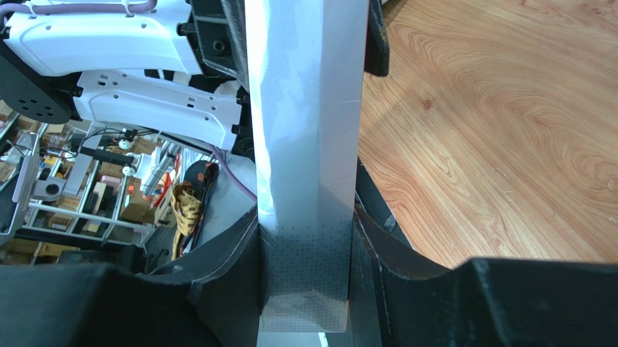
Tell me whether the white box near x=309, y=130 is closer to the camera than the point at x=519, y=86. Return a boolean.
True
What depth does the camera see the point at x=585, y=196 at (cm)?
24.2 cm
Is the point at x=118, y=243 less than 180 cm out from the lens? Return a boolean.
False
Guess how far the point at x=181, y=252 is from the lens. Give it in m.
0.821 m
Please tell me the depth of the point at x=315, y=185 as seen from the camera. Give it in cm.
10.5 cm
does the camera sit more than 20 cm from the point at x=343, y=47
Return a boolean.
False
